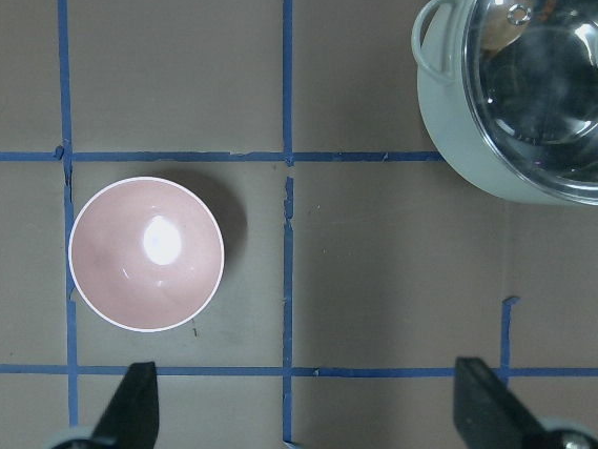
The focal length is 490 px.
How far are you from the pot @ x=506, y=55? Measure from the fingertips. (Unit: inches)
16.8 in
